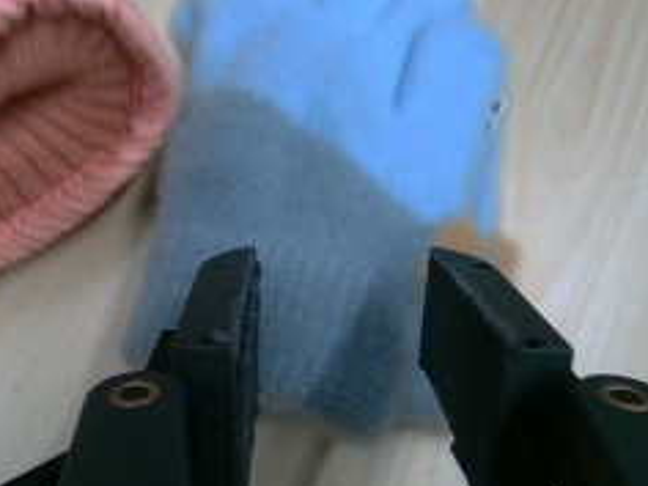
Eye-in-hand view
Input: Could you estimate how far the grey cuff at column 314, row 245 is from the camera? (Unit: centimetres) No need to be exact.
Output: Measured from the camera, the grey cuff at column 314, row 245 is 12 centimetres away.
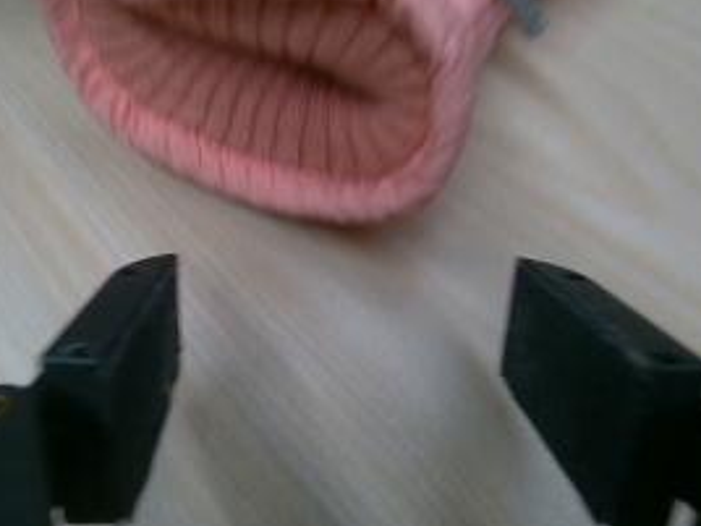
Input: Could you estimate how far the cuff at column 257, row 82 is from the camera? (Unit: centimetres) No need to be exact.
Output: Measured from the camera, the cuff at column 257, row 82 is 12 centimetres away.
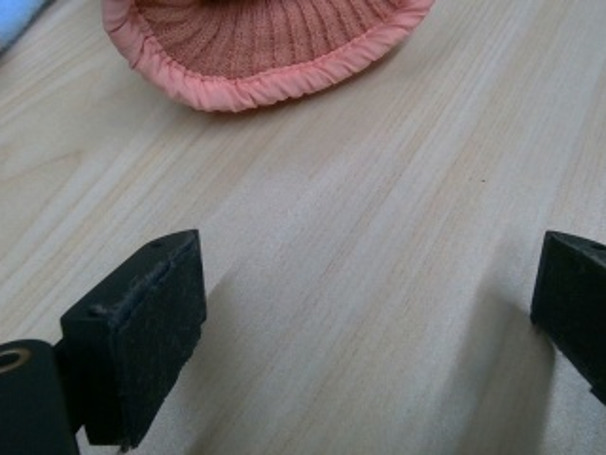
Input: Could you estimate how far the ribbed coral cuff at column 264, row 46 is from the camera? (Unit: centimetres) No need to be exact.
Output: Measured from the camera, the ribbed coral cuff at column 264, row 46 is 12 centimetres away.
